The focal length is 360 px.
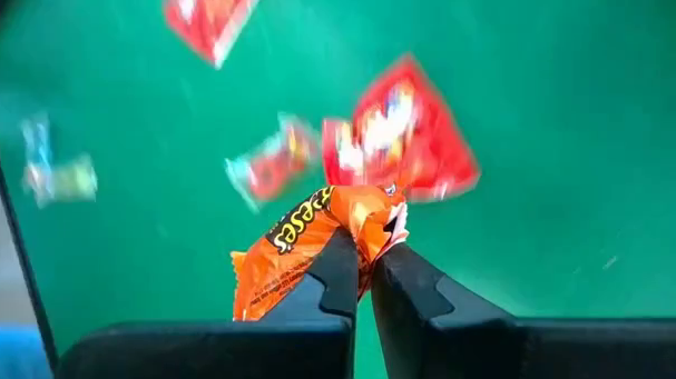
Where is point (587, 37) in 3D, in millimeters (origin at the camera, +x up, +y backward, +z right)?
(72, -169, 118)

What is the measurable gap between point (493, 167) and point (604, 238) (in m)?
0.058

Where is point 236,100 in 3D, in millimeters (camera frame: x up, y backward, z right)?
(63, -256, -72)

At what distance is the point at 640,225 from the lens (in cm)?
15.9

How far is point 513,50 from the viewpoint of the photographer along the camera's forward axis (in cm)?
18.2

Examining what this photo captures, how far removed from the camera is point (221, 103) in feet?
0.861

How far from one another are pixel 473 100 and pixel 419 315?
0.509 feet

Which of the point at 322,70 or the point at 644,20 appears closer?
the point at 644,20

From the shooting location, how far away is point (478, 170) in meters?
0.187

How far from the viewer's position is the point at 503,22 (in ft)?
0.602

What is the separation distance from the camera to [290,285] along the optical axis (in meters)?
0.109

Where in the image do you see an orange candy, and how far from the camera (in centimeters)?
(301, 250), 11.1 centimeters

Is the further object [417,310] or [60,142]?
[60,142]

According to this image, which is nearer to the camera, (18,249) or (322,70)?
(322,70)

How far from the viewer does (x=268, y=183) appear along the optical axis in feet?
0.787

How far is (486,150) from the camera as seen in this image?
18.6 cm

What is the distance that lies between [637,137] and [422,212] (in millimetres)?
103
